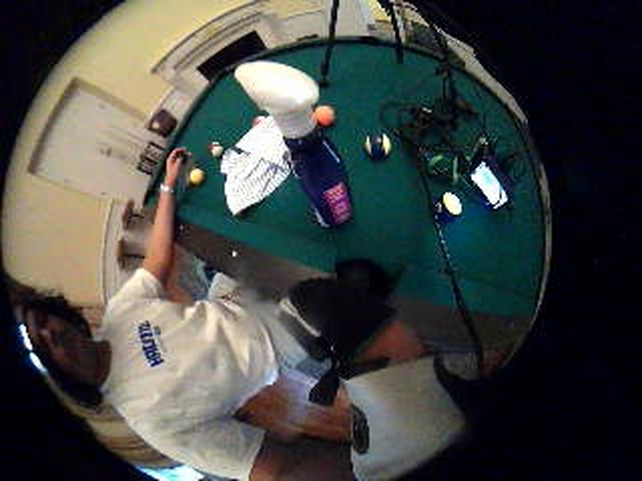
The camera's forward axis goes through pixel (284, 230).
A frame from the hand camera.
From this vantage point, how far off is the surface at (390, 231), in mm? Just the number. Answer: 277
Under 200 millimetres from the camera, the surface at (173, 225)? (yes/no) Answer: no
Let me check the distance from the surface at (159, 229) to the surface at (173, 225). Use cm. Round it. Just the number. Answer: 6
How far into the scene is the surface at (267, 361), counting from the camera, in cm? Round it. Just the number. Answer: 37
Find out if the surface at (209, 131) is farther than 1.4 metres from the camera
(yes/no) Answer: no
